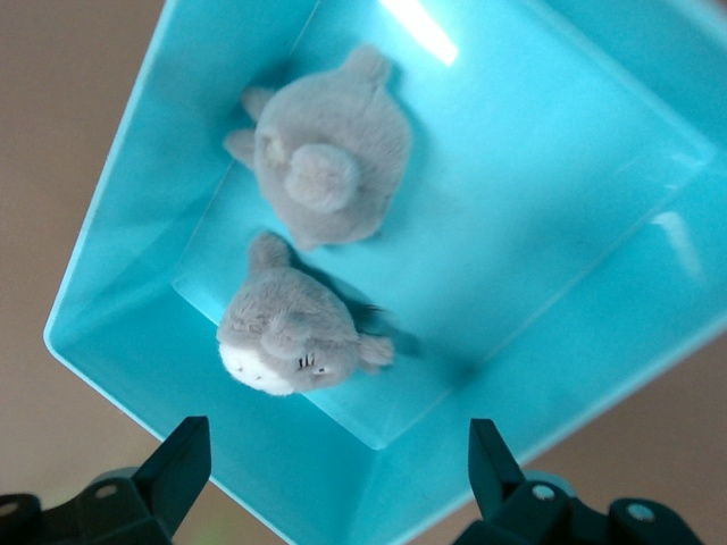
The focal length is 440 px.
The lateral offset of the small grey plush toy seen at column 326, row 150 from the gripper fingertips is 0.3 inches left.
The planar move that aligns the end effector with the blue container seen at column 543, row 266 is 4.6 inches right and 2.4 inches up.
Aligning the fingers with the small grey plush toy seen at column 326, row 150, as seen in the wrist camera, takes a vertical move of 4.5 inches up.
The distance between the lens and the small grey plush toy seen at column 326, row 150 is 7.6 inches.
